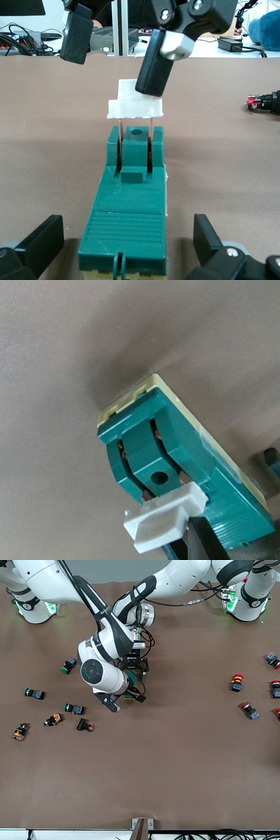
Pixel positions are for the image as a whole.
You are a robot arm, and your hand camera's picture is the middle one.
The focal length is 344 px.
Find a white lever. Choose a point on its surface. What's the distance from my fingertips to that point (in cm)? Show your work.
Where the fingertips would meet: pixel (86, 523), depth ≈ 16.4 cm
White lever: pixel (164, 516), depth ≈ 15.4 cm
Forward = object depth − fingertip depth = 15.4 − 16.4 = -1.0 cm
Right of the fingertips ≈ 3.6 cm
Down from the fingertips ≈ -0.6 cm
Total distance = √(forward² + right² + down²) = √((-1.0)² + 3.6² + (-0.6)²) = 3.8 cm
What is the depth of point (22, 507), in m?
0.252
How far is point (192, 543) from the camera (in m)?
0.137
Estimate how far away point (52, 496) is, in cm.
24.4
